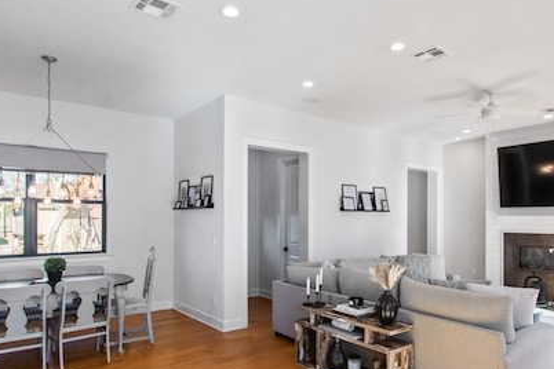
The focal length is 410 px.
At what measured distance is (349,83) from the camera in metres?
4.67

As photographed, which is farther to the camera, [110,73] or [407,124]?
[407,124]

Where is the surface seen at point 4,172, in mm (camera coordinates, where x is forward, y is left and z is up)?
(5415, 3303, 121)

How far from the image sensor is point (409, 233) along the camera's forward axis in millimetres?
8452

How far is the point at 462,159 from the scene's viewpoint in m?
7.81

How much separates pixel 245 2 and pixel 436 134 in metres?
5.08

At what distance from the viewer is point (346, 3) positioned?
301cm

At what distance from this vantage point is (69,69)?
4530 millimetres

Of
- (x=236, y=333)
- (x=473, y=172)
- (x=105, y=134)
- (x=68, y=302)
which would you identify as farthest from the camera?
(x=473, y=172)

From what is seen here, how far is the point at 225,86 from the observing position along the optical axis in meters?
4.91

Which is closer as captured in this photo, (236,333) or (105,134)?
(236,333)

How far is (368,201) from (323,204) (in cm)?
94

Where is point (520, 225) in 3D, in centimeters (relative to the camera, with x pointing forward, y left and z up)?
(659, -410, -68)

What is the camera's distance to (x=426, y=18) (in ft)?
10.4

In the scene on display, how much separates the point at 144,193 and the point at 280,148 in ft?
7.07

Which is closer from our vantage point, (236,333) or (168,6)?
(168,6)

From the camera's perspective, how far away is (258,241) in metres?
7.66

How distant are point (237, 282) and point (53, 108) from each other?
3262 millimetres

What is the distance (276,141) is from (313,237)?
1.49 metres

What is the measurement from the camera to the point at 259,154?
7705 mm

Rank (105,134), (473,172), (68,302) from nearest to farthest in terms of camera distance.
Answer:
1. (68,302)
2. (105,134)
3. (473,172)

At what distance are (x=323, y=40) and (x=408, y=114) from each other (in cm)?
274

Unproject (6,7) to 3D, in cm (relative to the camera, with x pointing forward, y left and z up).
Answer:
(329, 193, 126)
